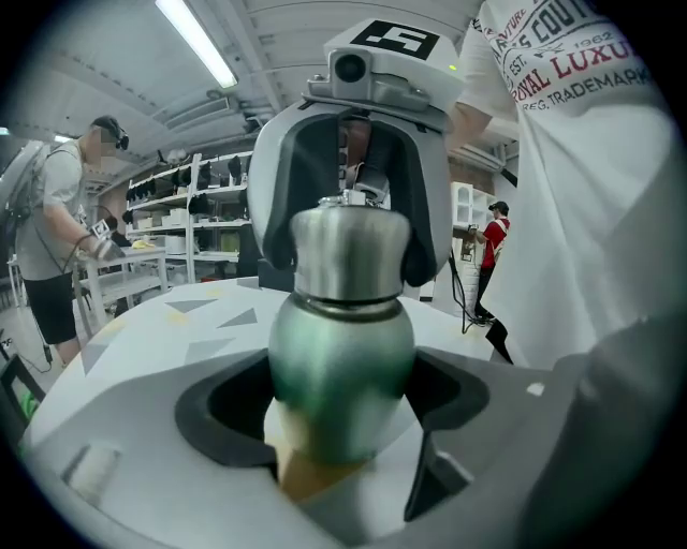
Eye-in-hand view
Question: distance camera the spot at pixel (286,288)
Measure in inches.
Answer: It's roughly 14.8 inches from the lens.

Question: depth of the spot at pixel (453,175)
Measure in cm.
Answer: Depth: 230.3 centimeters.

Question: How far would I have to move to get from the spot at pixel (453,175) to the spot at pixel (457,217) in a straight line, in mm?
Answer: Close to 878 millimeters.

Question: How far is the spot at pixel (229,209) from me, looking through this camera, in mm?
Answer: Estimated at 2289 millimeters.

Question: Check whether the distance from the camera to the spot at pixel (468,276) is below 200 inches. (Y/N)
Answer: Y

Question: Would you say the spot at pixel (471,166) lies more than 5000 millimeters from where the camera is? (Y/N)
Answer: N

